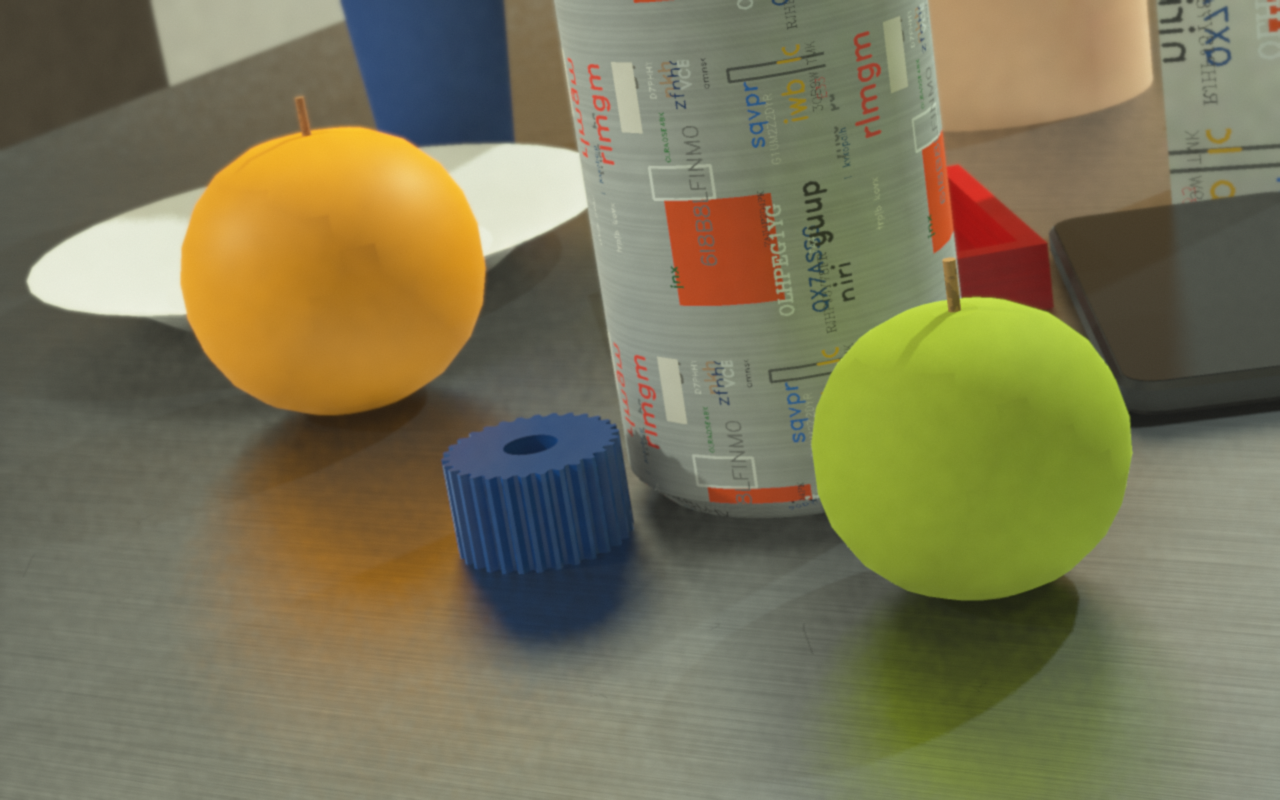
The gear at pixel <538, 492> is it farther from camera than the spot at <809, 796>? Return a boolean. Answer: true
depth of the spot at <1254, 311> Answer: In this image, the depth of the spot at <1254, 311> is roughly 562 millimeters.
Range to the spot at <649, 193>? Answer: The spot at <649, 193> appears at a camera distance of 484 millimeters.
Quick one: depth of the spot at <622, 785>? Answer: Along the camera's viewing axis, the spot at <622, 785> is 402 millimeters out.
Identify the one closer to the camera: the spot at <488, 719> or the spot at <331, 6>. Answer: Of the spot at <331, 6> and the spot at <488, 719>, the one nearer the lens is the spot at <488, 719>.
